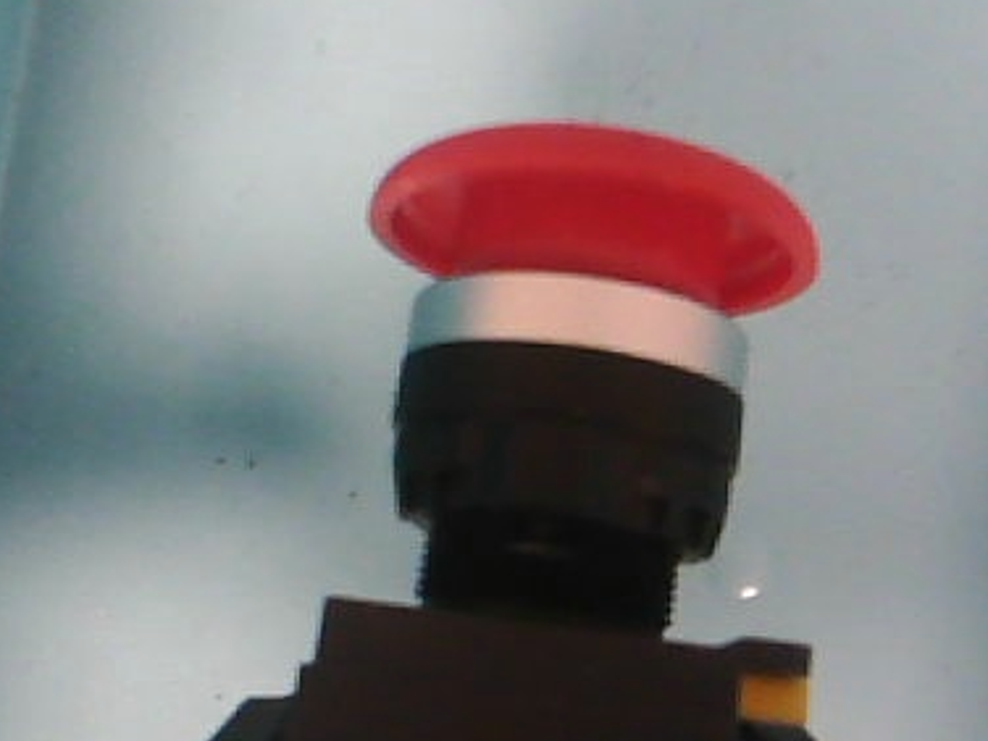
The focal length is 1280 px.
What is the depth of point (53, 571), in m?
0.190
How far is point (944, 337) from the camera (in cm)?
21.5
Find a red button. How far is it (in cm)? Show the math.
Pixel: (616, 203)
Edges: (382, 182), (815, 240)
Span in the image = √((815 − 382)² + (240 − 182)²) = 437 px
Actual span ≈ 3.7 cm
Distance from the camera = focal length × actual span / span in the image = 1280 × 3.7 / 437 = 10.8 cm
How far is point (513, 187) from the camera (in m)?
0.105
